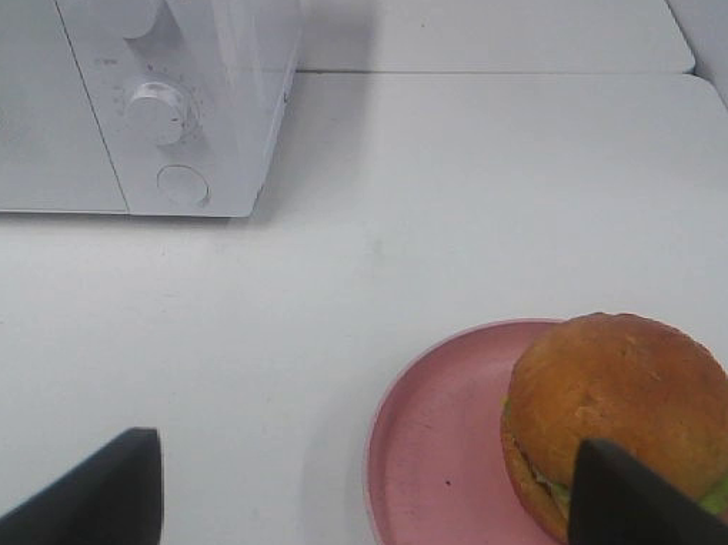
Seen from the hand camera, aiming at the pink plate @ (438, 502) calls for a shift down.
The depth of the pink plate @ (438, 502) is thirty-eight centimetres.
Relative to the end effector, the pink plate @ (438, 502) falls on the right.
